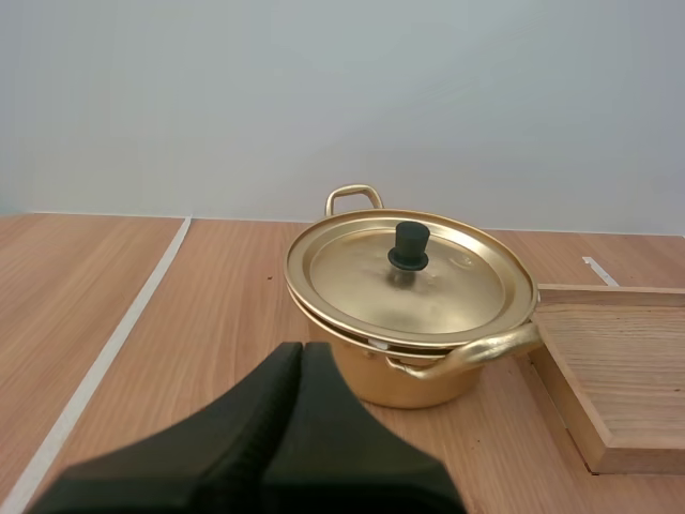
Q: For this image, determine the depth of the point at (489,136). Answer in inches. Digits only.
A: 17.7
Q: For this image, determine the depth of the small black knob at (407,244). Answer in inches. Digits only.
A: 10.8
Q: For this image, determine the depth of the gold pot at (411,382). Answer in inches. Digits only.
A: 9.8
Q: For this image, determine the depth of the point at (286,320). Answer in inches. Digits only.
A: 13.6
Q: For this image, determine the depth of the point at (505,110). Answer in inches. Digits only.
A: 17.1
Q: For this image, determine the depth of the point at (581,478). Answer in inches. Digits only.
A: 9.4
